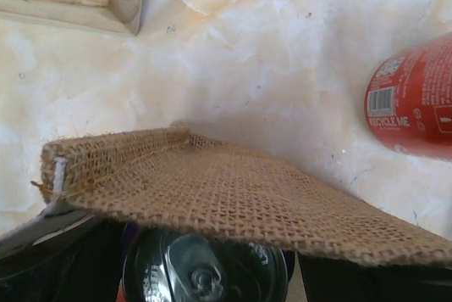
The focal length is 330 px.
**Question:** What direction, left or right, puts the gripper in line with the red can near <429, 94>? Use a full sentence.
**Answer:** Relative to the gripper, the red can near <429, 94> is on the right.

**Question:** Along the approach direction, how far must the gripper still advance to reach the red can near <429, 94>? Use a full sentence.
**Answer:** Depth-wise, along the approach, the red can near <429, 94> lies in front of the fingers by 1.3 inches.

